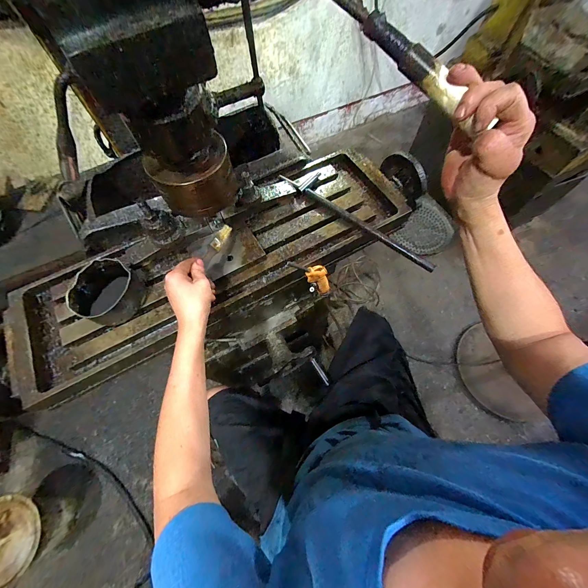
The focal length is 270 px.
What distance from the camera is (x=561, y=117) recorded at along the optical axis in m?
1.038

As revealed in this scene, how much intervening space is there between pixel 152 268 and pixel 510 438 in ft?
4.848

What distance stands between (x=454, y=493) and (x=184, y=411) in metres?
0.291

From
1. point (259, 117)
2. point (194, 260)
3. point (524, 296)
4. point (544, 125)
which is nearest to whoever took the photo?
point (524, 296)

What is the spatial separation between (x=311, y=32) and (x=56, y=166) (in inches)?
57.33

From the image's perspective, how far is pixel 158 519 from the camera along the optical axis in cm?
28.0

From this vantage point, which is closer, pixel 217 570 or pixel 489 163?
pixel 217 570

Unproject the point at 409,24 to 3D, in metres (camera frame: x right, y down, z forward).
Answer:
(0.661, -1.536, 1.545)

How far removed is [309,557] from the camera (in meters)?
0.232

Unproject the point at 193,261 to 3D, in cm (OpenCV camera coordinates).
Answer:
(-16.1, -5.2, 43.3)

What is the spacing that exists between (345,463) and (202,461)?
0.602 ft

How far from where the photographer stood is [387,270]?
147.5 cm

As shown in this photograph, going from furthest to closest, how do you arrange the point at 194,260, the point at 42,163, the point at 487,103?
the point at 42,163 > the point at 194,260 > the point at 487,103

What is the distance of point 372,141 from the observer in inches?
79.84

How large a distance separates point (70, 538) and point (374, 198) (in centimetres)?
164.9

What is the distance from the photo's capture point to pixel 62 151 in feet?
0.953

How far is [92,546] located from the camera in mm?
1088

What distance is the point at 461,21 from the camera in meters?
1.749

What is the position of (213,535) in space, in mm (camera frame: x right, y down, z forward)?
(-72, 216, 242)

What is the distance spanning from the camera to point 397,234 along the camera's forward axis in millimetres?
1642

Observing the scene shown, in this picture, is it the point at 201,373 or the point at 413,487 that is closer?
the point at 413,487

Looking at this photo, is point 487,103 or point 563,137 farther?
point 563,137

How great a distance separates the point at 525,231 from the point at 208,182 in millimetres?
2196
